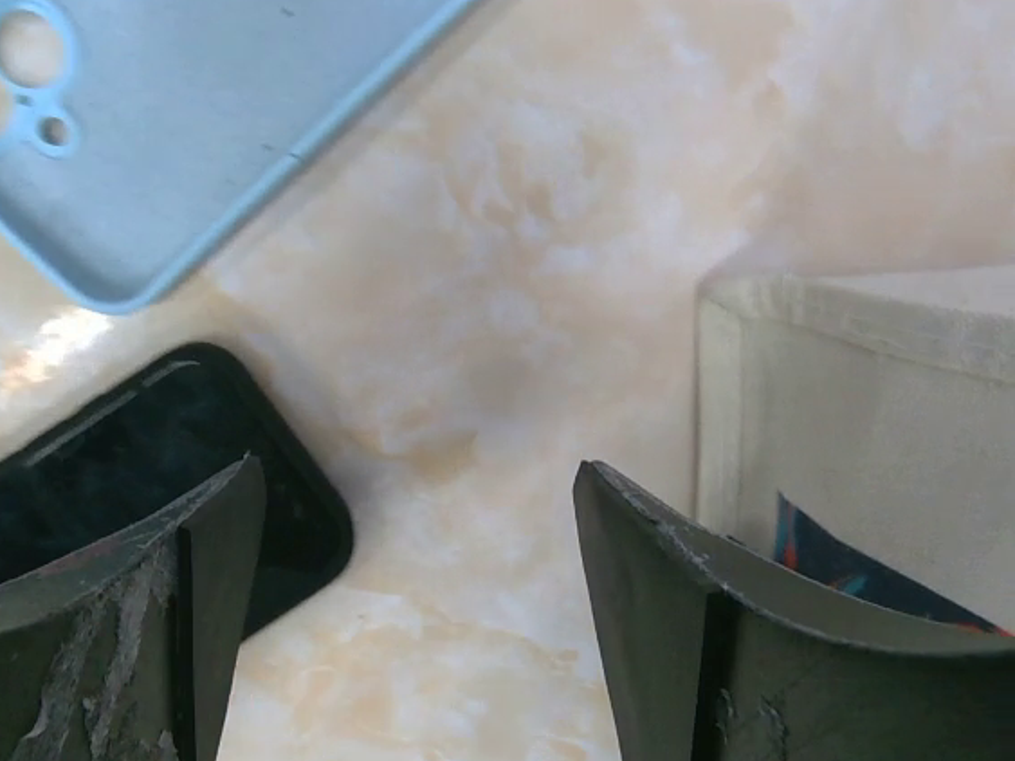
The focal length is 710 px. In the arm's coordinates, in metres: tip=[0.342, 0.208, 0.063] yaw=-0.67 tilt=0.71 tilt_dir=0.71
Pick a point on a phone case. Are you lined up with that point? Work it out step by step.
Phone case: pixel (219, 60)
Where the gripper would land if it went straight down: (394, 424)
Offset right in the image ≈ -0.043 m
Offset up in the image ≈ 0.091 m
Image right, in the arm's axes = (cos(yaw), sin(yaw)) = (cos(-0.67), sin(-0.67)) = (0.784, -0.621)
Image up, in the arm's axes = (-sin(yaw), cos(yaw)) = (0.621, 0.784)
Move = offset right × image right + offset up × image up = -0.043 × (0.784, -0.621) + 0.091 × (0.621, 0.784) = (0.023, 0.098) m
Goal = tip + move = (0.342, 0.208) + (0.023, 0.098) = (0.365, 0.306) m
Length of the move = √(0.023² + 0.098²) = 0.101 m
Lined up (within 0.02 m)? 0.101 ≥ 0.02, so no
